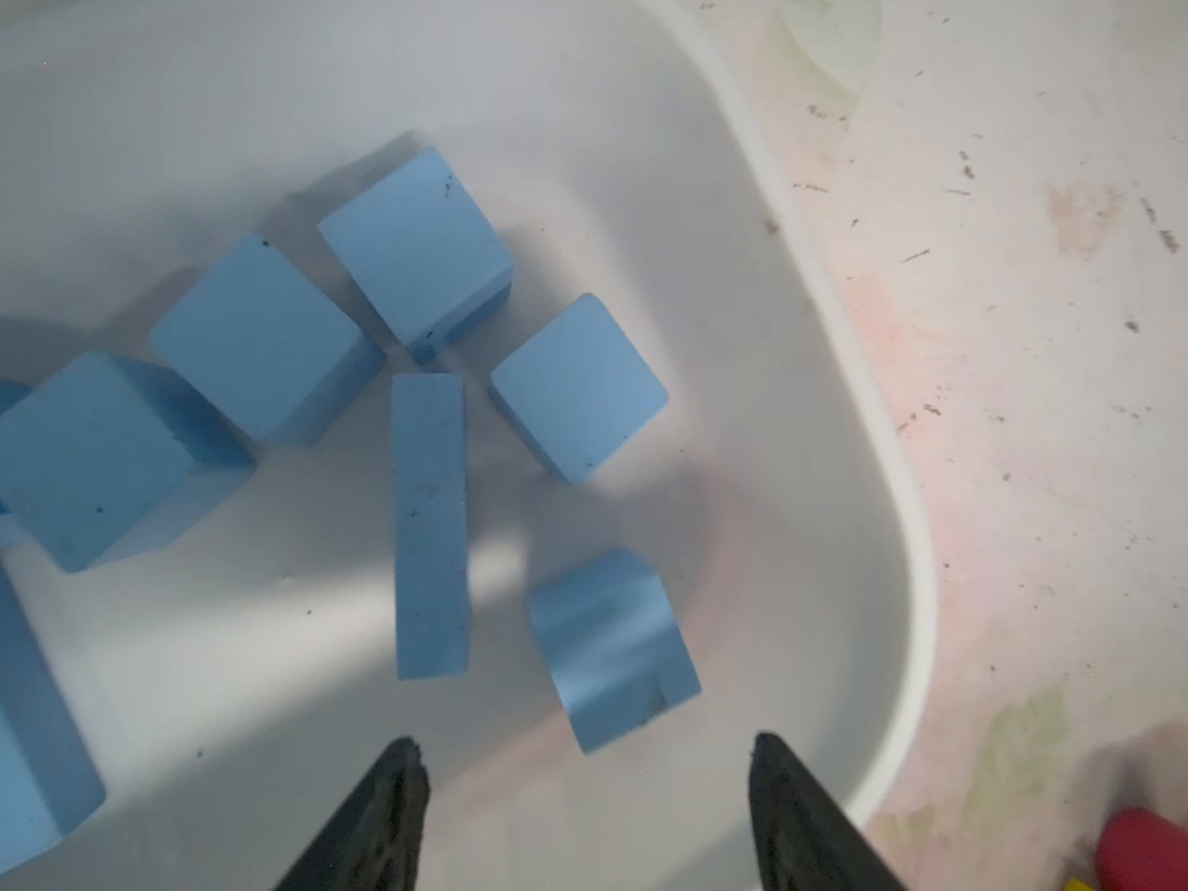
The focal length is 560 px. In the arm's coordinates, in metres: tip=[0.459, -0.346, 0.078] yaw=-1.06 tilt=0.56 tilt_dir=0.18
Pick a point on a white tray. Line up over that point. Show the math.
White tray: pixel (397, 49)
Spot straight below the gripper: (561, 684)
Offset right in the picture ≈ -0.033 m
Offset up in the picture ≈ 0.119 m
Picture right, in the arm's axes = (cos(yaw), sin(yaw)) = (cos(-1.06), sin(-1.06)) = (0.489, -0.872)
Picture up, in the arm's axes = (-sin(yaw), cos(yaw)) = (0.872, 0.489)
Move = offset right * picture right + offset up * picture up = -0.033 * (0.489, -0.872) + 0.119 * (0.872, 0.489) = (0.088, 0.087) m
New position = tip + move = (0.459, -0.346) + (0.088, 0.087) = (0.547, -0.259) m
Length of the move = sqrt(0.088^2 + 0.087^2) = 0.124 m
Lined up to begin with (within 0.02 m)? 0.124 >= 0.02, so no
